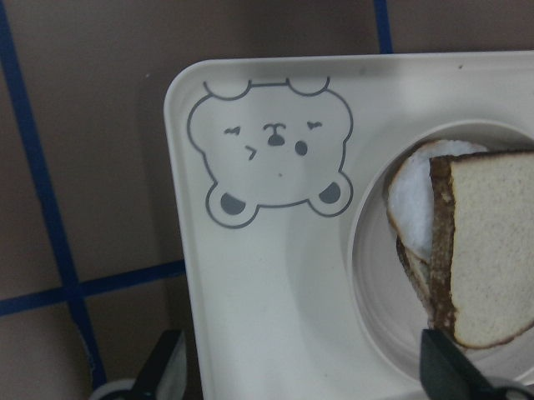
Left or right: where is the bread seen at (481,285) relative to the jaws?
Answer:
Right, no doubt.
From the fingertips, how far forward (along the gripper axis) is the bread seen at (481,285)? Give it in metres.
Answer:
Around 0.087 m forward.
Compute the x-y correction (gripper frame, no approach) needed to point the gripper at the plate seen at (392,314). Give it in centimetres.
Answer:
You'd move 7.4 cm to the right and 3.6 cm down.
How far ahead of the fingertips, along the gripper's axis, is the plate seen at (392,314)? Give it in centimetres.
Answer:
11.2 cm or so.
